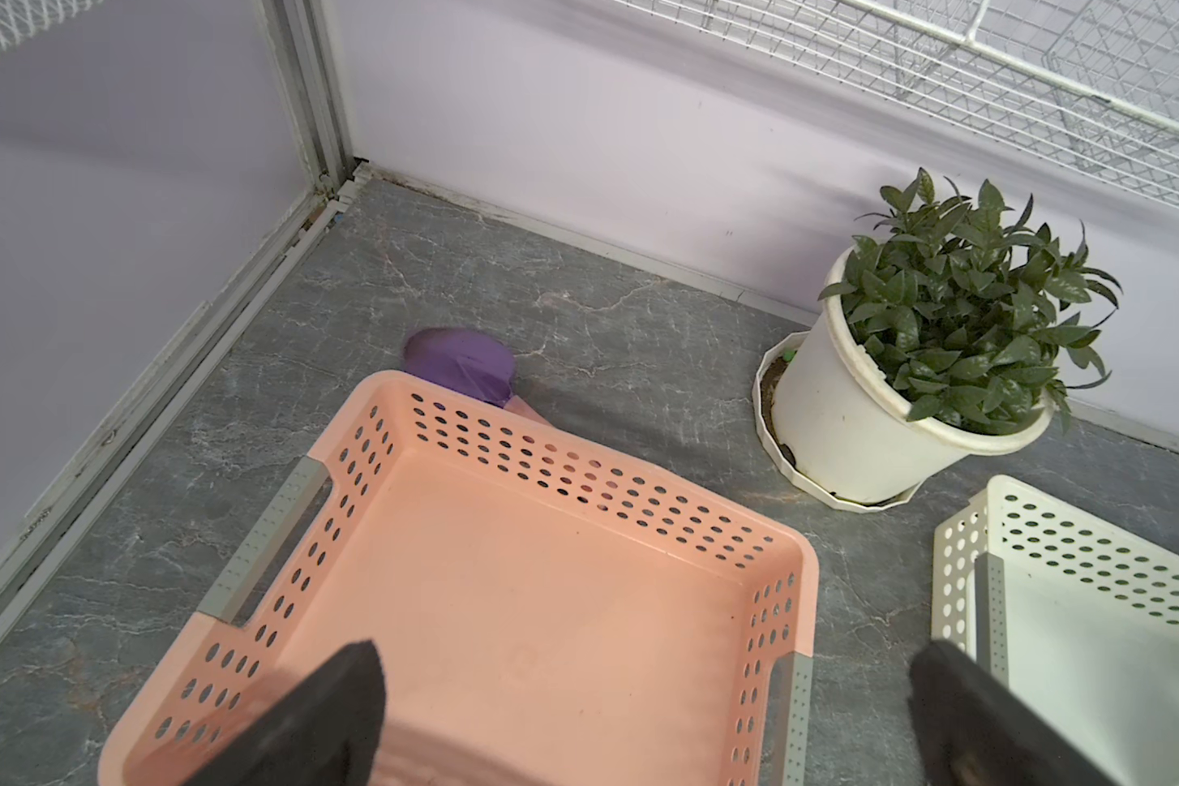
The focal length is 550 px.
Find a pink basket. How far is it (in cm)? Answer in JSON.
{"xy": [573, 448], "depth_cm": 34.6}
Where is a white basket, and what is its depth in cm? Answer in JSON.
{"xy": [1112, 534], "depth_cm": 41.1}
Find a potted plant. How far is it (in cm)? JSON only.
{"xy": [943, 322], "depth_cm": 37.6}
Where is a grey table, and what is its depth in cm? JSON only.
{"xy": [608, 357], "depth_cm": 48.5}
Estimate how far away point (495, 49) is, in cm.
45.7
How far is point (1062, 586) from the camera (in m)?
0.460
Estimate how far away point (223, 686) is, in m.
0.273
